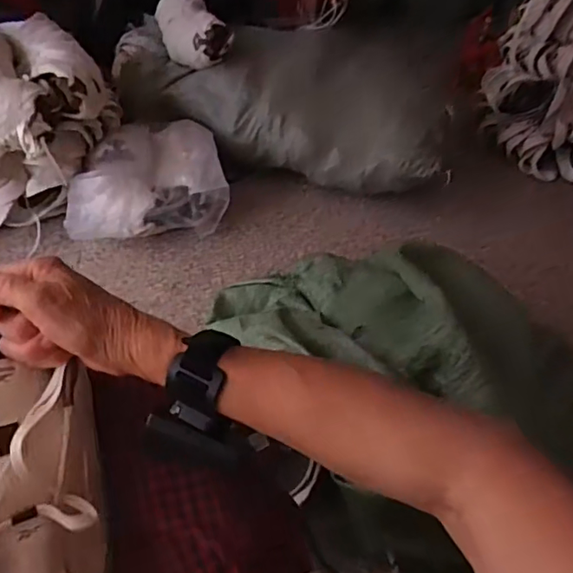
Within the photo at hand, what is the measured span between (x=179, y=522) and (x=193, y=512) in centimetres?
1.2

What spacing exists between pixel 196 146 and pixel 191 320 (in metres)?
0.441

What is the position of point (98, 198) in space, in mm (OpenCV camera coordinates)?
(-401, -187, 1145)

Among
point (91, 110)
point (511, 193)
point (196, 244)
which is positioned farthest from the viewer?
point (511, 193)

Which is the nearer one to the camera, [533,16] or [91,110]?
[91,110]

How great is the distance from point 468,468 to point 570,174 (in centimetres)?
143.6

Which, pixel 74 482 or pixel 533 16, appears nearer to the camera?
pixel 74 482

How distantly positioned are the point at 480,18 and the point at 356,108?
932 mm

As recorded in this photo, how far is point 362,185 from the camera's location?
53.12 inches

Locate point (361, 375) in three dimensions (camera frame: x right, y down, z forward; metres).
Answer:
(0.044, 0.052, 0.314)

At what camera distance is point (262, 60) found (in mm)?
1352

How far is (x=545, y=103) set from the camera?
1436 mm

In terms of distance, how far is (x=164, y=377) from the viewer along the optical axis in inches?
13.49

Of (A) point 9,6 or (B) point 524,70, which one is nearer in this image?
(B) point 524,70

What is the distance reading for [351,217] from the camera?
4.508 feet

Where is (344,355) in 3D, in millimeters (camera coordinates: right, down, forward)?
(82, 98, 766)

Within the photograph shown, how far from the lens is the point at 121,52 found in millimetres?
1469

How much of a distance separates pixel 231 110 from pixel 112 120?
29.4 centimetres

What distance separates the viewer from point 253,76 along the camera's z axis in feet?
4.454

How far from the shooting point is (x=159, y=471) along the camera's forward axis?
39.8cm

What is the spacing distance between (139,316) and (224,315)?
66.5cm

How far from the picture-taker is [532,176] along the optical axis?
4.889 ft

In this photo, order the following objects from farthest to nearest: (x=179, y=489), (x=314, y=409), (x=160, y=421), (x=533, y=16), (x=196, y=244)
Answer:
(x=533, y=16) → (x=196, y=244) → (x=179, y=489) → (x=160, y=421) → (x=314, y=409)
